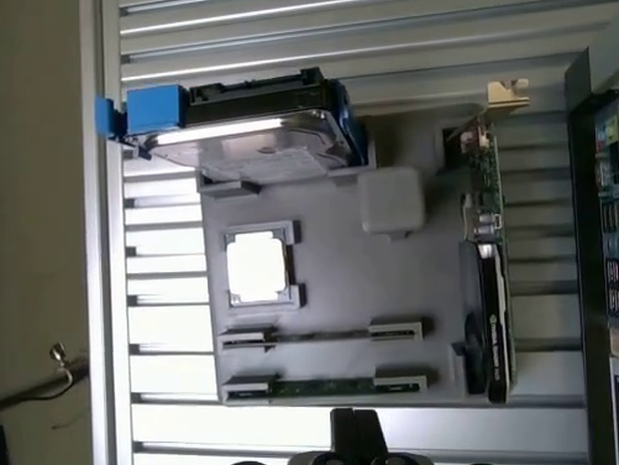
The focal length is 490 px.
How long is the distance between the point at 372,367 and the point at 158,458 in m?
0.192

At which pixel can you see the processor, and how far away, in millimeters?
(257, 266), 358 millimeters

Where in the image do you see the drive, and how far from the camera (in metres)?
(256, 141), 0.239 metres

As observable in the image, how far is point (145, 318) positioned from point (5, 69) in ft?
4.760

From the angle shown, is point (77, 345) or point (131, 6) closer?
point (131, 6)

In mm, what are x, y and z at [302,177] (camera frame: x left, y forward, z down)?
(5, 344, -39)

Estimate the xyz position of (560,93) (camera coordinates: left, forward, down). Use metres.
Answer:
(-0.176, 0.338, -0.098)

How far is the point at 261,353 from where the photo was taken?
0.368 meters

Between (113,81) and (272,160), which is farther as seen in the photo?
(113,81)

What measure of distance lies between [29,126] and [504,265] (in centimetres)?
154.8

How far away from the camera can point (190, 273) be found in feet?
1.283

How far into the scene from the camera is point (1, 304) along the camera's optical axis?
144.9 cm

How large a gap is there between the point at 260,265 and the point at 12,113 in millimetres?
1452

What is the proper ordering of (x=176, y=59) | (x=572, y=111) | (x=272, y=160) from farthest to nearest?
(x=176, y=59) → (x=572, y=111) → (x=272, y=160)

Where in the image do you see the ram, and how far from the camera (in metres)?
(323, 386), 0.348 metres

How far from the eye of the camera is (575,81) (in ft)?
1.021

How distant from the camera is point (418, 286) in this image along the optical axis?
34.7cm

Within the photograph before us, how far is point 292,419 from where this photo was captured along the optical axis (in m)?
0.369

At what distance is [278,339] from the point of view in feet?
1.188

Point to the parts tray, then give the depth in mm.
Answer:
(335, 287), 359 mm

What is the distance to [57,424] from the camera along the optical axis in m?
1.398
